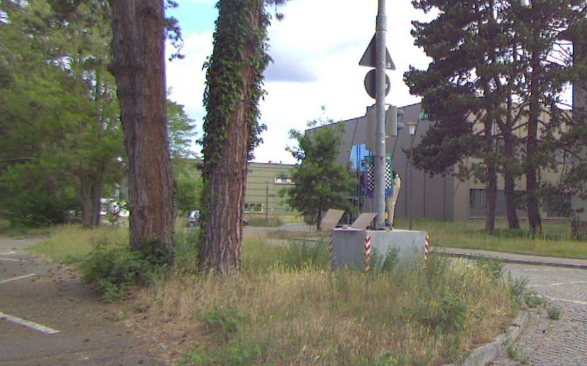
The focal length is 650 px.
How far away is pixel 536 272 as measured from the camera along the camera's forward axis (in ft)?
47.8

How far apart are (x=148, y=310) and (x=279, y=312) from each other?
1.74 meters

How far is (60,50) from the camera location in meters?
46.0

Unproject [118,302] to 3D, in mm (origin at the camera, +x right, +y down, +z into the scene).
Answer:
(-2148, 1459, 8687)

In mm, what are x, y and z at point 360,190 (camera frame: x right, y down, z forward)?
(1344, 146, 12859)

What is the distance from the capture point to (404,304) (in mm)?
8145

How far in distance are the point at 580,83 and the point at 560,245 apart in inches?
483

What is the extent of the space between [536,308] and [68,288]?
7.18 metres

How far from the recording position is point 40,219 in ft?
136

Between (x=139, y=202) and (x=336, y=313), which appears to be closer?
(x=336, y=313)

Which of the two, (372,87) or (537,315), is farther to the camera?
(372,87)

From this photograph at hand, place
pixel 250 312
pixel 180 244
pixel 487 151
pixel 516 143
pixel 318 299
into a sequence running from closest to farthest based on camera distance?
pixel 250 312 → pixel 318 299 → pixel 180 244 → pixel 487 151 → pixel 516 143

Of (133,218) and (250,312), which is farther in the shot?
(133,218)

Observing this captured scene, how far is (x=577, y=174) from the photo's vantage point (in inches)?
1180

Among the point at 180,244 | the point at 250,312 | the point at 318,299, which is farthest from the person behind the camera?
the point at 180,244

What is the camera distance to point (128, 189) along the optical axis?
1136 centimetres

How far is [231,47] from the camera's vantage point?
10.8 m

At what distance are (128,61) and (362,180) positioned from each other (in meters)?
4.64

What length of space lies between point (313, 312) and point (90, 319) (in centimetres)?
263

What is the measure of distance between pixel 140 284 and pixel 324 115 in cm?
3306

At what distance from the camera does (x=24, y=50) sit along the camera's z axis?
40278 mm

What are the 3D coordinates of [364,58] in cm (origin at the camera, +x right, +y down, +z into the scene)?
(141, -234, 1278)

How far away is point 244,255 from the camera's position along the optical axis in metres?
11.8
